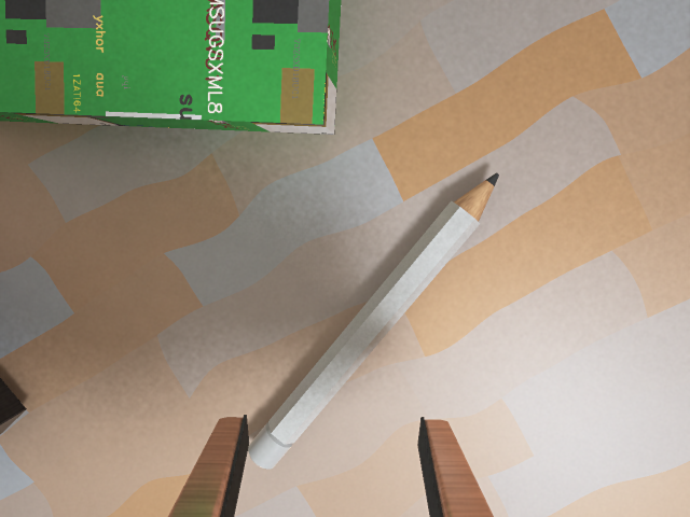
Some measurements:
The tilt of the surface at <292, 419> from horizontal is 1°.
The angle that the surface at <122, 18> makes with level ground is 0°.
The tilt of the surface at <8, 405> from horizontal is 76°.
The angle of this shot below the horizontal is 81°.
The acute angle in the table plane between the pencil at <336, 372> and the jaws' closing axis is 53°.
